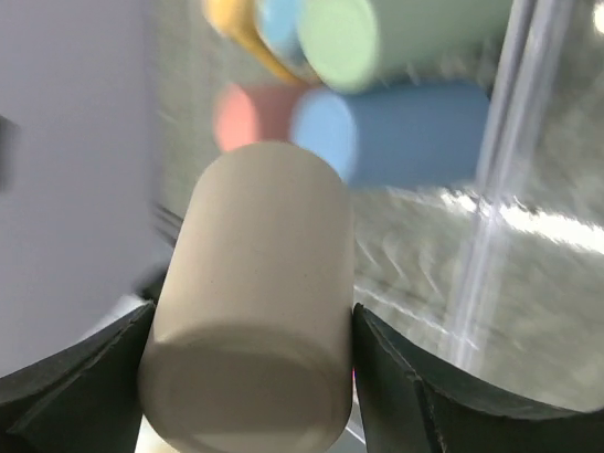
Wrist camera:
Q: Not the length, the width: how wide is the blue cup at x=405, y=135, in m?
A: 0.061 m
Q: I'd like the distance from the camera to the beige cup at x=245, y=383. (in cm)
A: 11.1 cm
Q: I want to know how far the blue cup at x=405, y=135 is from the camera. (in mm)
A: 267 mm
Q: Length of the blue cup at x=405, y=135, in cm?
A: 13.3 cm
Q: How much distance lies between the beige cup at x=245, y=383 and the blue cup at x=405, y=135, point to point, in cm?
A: 21.2 cm
